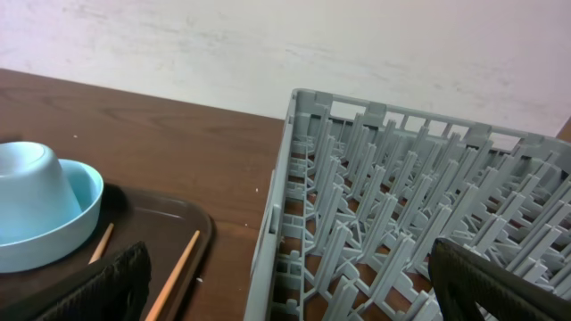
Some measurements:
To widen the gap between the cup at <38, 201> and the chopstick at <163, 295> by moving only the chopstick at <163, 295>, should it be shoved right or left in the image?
right
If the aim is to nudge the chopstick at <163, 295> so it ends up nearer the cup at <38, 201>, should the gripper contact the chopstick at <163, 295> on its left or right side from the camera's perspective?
right
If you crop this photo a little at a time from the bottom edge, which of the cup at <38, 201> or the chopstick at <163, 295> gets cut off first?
the chopstick
